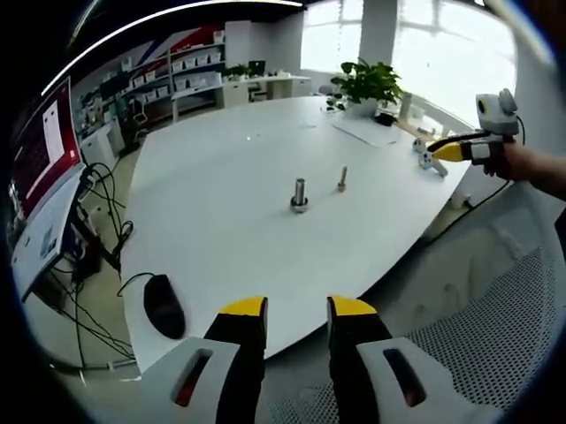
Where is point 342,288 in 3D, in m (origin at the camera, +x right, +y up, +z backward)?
(0.075, -0.112, -0.268)

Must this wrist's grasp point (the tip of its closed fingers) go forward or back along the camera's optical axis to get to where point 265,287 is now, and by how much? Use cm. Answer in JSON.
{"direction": "forward", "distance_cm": 14.2}

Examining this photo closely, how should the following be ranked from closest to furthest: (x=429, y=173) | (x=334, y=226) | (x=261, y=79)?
(x=334, y=226)
(x=429, y=173)
(x=261, y=79)

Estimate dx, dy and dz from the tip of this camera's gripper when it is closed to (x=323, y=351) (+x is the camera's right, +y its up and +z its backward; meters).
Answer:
(0.043, -0.136, -0.083)

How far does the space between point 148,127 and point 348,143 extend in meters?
5.155

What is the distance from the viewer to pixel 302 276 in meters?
0.281

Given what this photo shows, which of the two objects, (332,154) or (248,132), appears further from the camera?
(248,132)

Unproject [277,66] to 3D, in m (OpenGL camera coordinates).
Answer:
(-0.439, 3.918, -3.783)

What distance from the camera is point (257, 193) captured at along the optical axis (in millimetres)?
411

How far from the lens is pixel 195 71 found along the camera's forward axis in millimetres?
3321

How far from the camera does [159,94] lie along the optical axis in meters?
3.204

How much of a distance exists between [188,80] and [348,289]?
560.3 centimetres

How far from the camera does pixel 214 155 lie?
53.6cm

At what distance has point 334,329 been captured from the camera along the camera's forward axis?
0.075m

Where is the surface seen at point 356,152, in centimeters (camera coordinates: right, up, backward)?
(20.9, 21.0, -57.6)

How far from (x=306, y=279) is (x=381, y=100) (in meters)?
1.021

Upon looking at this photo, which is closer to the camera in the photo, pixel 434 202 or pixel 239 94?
pixel 434 202

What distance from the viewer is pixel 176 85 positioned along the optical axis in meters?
3.301

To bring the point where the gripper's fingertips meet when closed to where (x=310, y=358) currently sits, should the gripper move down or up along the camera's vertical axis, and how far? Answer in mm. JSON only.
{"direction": "down", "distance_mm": 143}

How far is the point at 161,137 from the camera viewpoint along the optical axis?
0.716 meters

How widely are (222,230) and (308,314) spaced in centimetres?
21.5

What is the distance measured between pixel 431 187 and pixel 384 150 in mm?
229

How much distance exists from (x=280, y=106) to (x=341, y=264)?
39.80 inches

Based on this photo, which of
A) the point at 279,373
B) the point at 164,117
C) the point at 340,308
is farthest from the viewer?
the point at 164,117

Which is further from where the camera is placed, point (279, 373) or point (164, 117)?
point (164, 117)

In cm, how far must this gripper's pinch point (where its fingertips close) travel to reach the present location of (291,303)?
14.8

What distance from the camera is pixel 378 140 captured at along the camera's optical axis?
0.680 m
